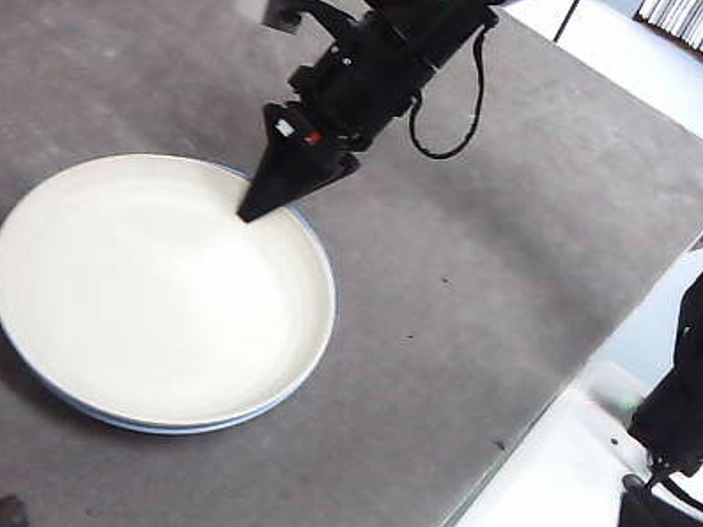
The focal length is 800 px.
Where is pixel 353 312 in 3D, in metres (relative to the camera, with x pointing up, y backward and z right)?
(-0.037, -0.609, 0.001)

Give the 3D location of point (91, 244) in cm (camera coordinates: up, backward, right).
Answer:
(1.2, -53.9, -17.5)

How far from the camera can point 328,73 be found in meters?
0.53

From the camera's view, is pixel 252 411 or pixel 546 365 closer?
pixel 252 411

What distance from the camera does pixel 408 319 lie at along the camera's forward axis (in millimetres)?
624

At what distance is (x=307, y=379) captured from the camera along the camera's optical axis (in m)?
0.55

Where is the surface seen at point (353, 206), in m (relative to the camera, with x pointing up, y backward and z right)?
(0.050, -0.709, 0.001)

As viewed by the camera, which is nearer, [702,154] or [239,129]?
[239,129]

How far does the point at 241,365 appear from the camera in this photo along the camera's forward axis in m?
0.52

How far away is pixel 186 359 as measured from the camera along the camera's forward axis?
0.51 metres

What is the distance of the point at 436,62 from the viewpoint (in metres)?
0.52

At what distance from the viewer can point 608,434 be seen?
596mm

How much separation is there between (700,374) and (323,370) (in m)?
0.25

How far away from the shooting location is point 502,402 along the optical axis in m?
0.59

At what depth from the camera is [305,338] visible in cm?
54.1

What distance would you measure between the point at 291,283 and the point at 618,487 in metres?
0.27

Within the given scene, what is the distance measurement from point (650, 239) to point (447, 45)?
1.323 ft

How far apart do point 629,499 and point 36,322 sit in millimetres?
433

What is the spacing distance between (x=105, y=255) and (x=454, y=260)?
0.30 meters

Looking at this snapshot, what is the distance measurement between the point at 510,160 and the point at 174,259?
42.0cm

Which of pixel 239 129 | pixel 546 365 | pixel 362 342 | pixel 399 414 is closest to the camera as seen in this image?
pixel 399 414

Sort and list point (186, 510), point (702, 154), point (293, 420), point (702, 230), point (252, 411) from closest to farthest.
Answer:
point (186, 510) → point (252, 411) → point (293, 420) → point (702, 230) → point (702, 154)

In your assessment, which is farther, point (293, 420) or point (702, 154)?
point (702, 154)
